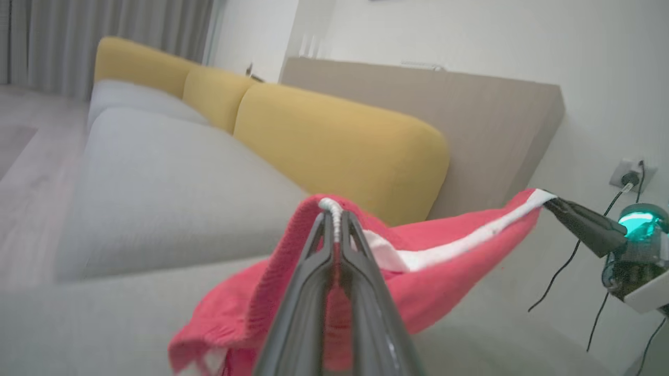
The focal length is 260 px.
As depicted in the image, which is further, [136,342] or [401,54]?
[401,54]

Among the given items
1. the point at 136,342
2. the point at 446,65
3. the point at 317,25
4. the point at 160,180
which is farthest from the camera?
the point at 317,25

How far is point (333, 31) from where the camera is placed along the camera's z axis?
5.713ft

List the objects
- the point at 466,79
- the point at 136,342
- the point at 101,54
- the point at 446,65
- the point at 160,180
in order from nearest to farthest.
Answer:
1. the point at 136,342
2. the point at 160,180
3. the point at 466,79
4. the point at 446,65
5. the point at 101,54

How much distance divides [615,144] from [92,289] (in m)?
1.284

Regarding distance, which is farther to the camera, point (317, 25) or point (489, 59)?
point (317, 25)

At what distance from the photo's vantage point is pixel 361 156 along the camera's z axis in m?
0.780

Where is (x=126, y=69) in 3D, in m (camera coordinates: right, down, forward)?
(-1.702, -1.059, 1.999)

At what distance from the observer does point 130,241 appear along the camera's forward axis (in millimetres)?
385

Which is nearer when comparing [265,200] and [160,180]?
[160,180]

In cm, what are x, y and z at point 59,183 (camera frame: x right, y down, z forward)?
(-114.7, -6.6, 100.6)

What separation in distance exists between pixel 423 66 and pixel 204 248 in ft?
4.217

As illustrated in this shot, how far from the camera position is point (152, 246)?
0.402m

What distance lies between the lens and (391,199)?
2.432 feet

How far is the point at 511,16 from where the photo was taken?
3.256 feet

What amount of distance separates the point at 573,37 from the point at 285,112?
1.101m

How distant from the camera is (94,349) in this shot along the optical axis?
0.181 m

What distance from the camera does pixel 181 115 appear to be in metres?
1.408

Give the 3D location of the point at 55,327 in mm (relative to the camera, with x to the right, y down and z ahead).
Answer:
(-221, 102, 187)

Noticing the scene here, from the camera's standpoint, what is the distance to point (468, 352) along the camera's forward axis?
313 millimetres

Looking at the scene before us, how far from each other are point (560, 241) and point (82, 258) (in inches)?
49.53

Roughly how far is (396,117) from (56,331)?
31.06 inches

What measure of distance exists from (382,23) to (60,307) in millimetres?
1738
